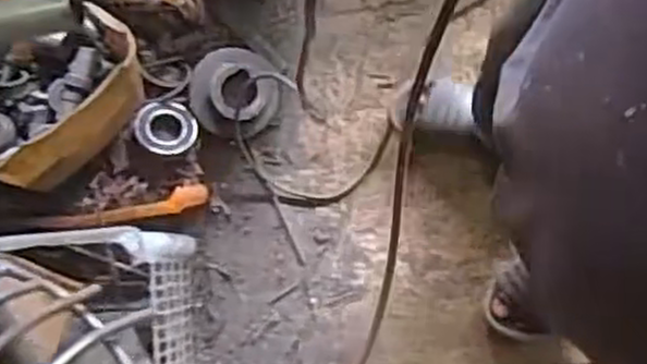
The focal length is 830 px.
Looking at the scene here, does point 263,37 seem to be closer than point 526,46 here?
No

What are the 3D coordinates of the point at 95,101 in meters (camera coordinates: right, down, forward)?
(-0.297, -0.106, 1.099)

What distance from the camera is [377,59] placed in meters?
1.303

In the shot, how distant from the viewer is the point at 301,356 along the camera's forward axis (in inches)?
49.89

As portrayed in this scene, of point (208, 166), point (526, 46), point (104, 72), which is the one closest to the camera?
point (526, 46)

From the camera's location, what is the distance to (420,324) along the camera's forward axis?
1262 mm

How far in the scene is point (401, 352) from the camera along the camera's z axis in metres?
1.262

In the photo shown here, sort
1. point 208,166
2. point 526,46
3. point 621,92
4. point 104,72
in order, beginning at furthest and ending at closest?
point 208,166, point 104,72, point 526,46, point 621,92

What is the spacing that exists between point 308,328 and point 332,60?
410 mm

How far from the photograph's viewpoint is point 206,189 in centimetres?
125.9

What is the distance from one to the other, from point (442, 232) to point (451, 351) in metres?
0.173

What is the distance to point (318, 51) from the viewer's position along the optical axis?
4.289 feet

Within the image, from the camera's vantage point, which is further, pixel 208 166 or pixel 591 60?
pixel 208 166

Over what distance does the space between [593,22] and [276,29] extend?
1008 millimetres

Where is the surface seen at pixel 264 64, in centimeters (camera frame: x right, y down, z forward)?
(-9.0, -18.0, 126.3)

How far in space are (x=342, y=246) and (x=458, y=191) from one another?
19.6cm

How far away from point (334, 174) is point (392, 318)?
0.761 ft

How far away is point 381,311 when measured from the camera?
126.5 centimetres

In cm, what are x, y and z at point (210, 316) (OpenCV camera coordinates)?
(-16.5, 19.6, 127.5)

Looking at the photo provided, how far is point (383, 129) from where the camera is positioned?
51.20 inches

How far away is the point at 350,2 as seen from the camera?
130.2 cm

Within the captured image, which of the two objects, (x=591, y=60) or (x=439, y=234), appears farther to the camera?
(x=439, y=234)

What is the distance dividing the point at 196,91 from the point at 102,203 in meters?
0.210
